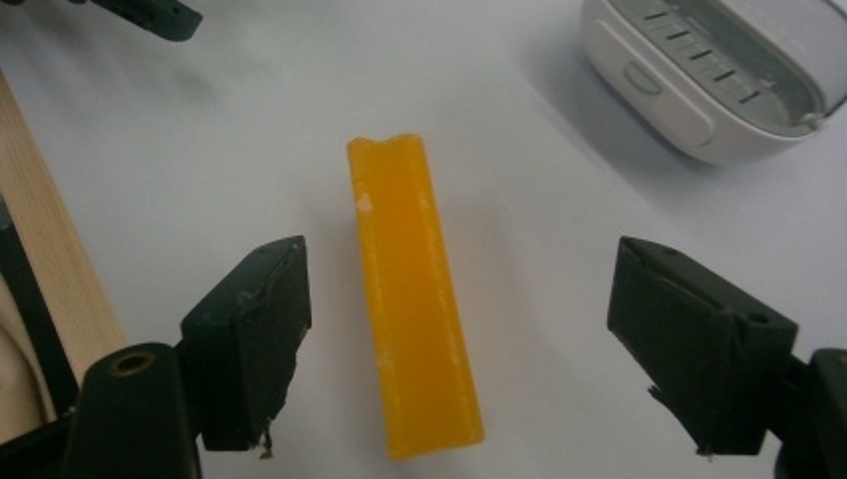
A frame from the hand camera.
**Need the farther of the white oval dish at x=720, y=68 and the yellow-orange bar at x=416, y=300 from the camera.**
white oval dish

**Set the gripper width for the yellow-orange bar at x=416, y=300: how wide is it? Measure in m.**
0.030

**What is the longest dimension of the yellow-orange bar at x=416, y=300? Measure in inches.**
4.2

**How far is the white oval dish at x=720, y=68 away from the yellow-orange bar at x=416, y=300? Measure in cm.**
21.3

